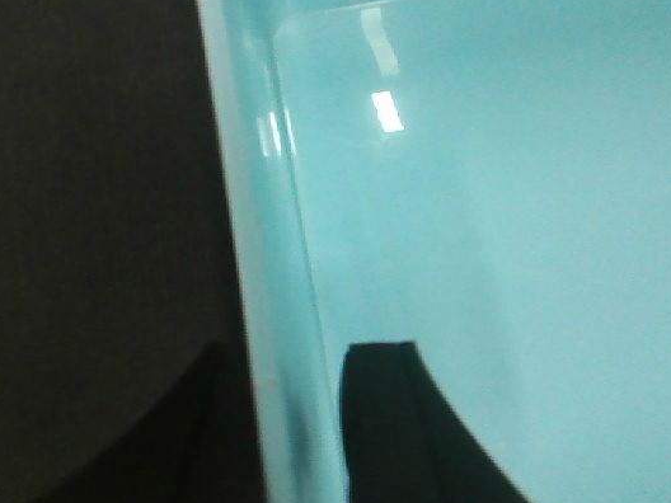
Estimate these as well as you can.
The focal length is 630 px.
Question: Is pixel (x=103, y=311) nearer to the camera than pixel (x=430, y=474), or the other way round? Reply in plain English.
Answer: Pixel (x=430, y=474), by the look of it.

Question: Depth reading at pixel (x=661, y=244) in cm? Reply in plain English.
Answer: About 20.0 cm.

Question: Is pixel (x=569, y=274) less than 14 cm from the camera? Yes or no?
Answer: no

